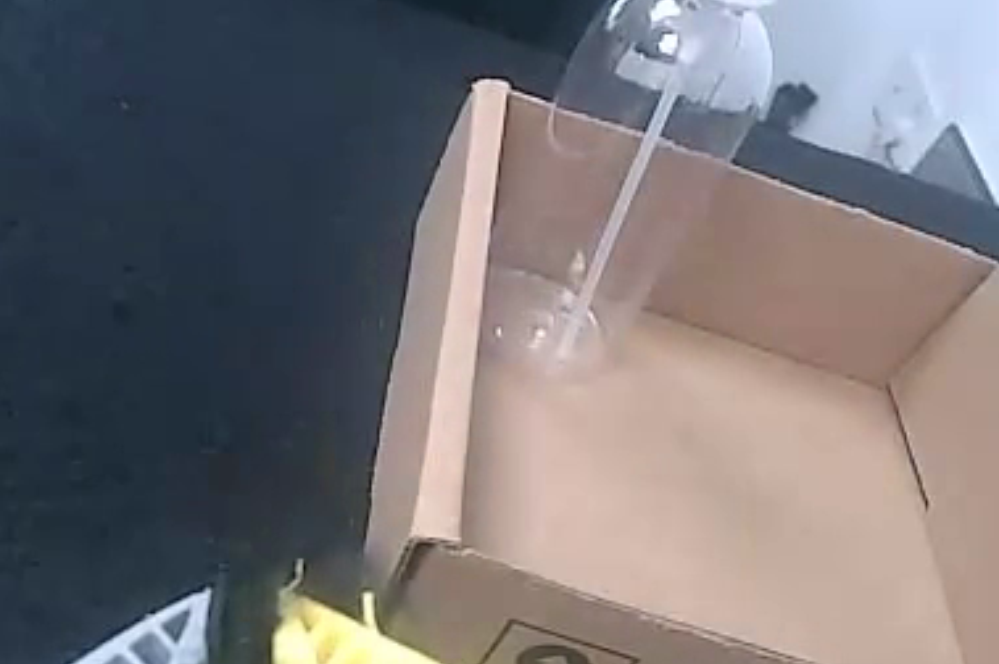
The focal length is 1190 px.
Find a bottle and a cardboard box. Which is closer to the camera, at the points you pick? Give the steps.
Bottle: at (673, 67), depth: about 25.6 cm
Cardboard box: at (760, 562), depth: about 28.5 cm
Compare the depths: 25.6 < 28.5
Closer to the camera: bottle
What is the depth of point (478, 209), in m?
0.26
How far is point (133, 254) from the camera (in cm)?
30.0
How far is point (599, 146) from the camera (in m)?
0.28
